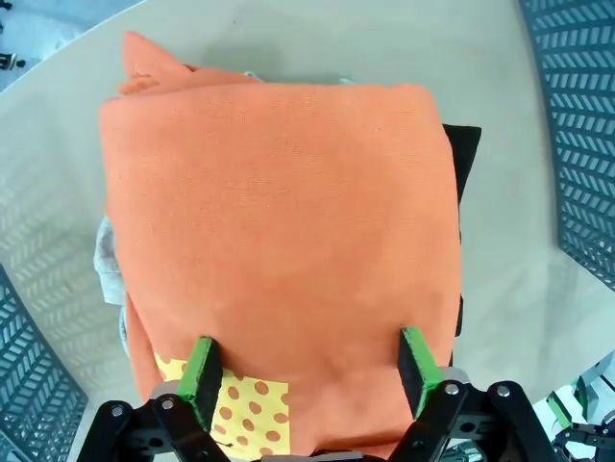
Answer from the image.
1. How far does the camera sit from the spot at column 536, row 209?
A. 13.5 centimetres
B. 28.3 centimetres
B. 28.3 centimetres
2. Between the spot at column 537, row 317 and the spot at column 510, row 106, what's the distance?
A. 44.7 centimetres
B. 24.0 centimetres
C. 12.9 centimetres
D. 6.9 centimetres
B. 24.0 centimetres
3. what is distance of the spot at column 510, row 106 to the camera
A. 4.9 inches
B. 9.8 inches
B. 9.8 inches
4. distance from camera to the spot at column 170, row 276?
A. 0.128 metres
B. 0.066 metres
A. 0.128 metres
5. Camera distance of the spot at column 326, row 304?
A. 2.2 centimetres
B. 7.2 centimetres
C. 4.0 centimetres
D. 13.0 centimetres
D. 13.0 centimetres
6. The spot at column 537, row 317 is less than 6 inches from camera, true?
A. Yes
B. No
B. No
